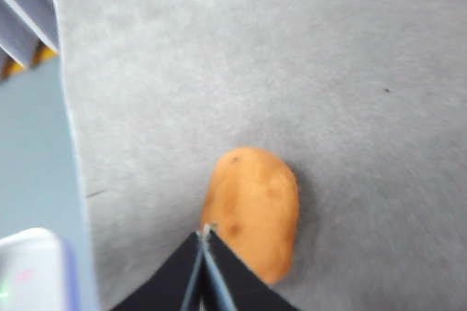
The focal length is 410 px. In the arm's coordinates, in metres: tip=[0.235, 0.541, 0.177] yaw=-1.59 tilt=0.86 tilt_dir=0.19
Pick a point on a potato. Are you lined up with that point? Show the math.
Potato: at (253, 210)
Spot straight below the gripper: (259, 305)
Gap right in the image ~ 0.005 m
Gap up in the image ~ 0.044 m
Image right, in the arm's axes = (cos(yaw), sin(yaw)) = (cos(-1.59), sin(-1.59)) = (-0.019, -1.000)
Image up, in the arm's axes = (-sin(yaw), cos(yaw)) = (1.000, -0.019)
Move = gap right * image right + gap up * image up = 0.005 * (-0.019, -1.000) + 0.044 * (1.000, -0.019) = (0.044, -0.006) m
Target = tip + move = (0.235, 0.541) + (0.044, -0.006) = (0.279, 0.535) m
Distance to move = sqrt(0.044**2 + (-0.006)**2) = 0.044 m
Lined up (within 0.02 m)? 0.044 >= 0.02, so no
